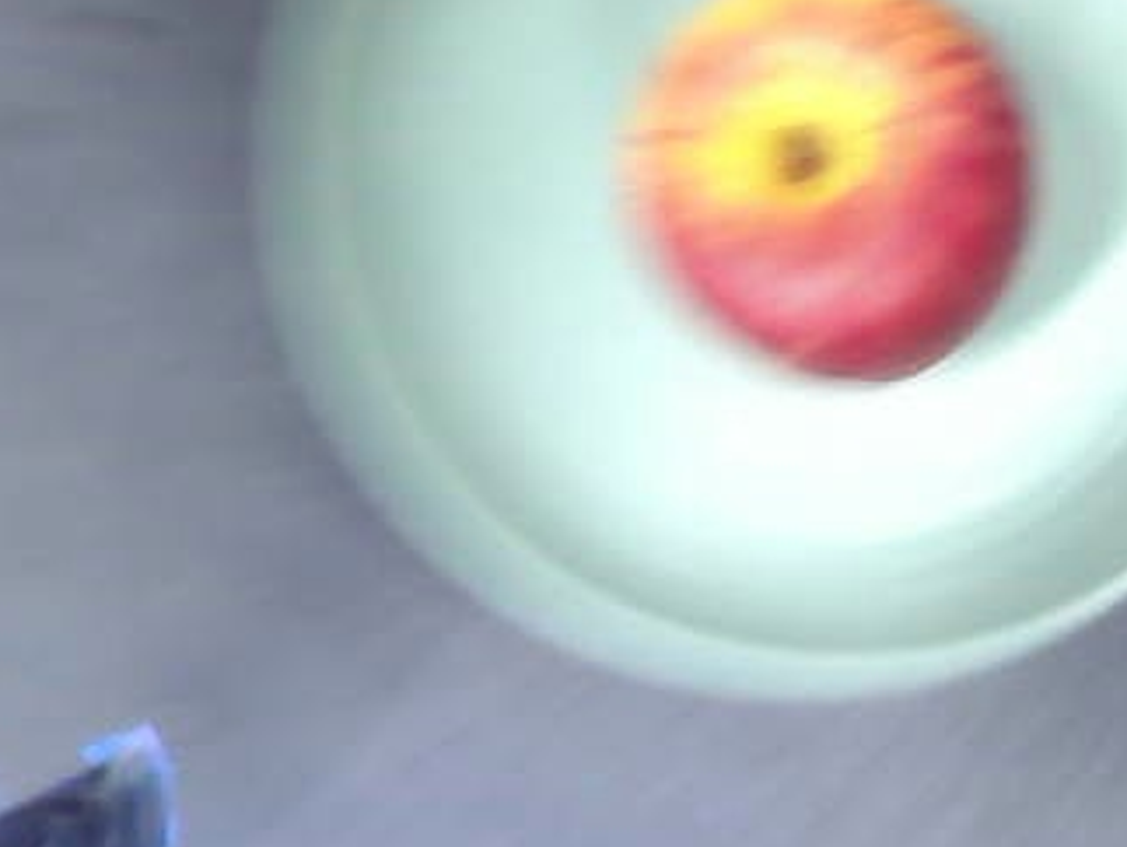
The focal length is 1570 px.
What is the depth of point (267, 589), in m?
0.325
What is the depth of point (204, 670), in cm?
32.6
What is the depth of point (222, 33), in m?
0.328
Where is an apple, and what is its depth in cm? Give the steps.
Pixel: (827, 141)
Edge pixels: (680, 33), (997, 297)
Apparent size = √((997 − 680)² + (297 − 33)²) = 413 px
Actual size ≈ 6.6 cm
Depth = focal length × actual size / apparent size = 1570 × 6.6 / 413 = 25.1 cm
